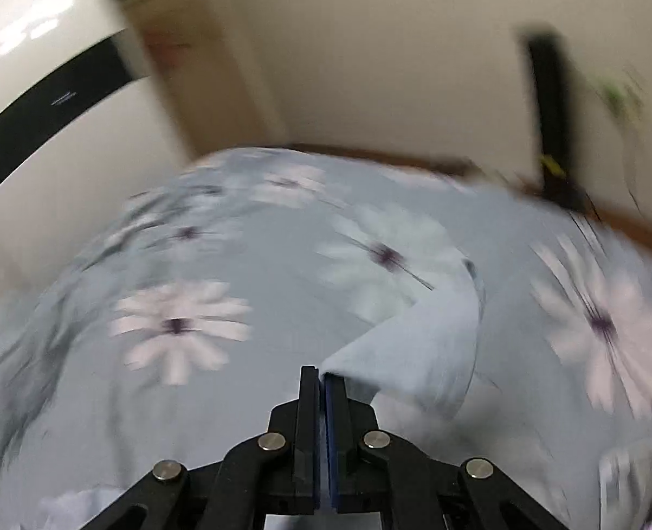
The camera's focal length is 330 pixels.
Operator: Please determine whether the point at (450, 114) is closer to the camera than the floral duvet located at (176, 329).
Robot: Nope.
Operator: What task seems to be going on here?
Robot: Handling or spreading out bedding
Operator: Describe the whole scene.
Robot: A black two-jawed gripper reaches over rumpled grey-blue fabric printed with large pale flowers, with a fold of the fabric raised at its tips. Behind it are pale walls and a blurry black upright object on the right. The image is partly blurred, as if the camera is moving.
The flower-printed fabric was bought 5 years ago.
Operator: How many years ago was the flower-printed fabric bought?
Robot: 5 years ago
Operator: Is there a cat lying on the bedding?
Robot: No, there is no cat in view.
